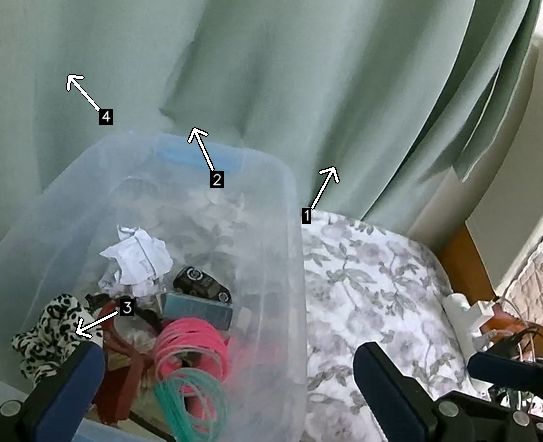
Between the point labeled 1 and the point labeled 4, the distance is 16.7 inches.
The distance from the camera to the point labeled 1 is 20.0 inches.
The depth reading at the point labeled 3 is 5.7 inches.
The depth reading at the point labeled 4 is 11.5 inches.
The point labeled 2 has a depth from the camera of 18.8 inches.
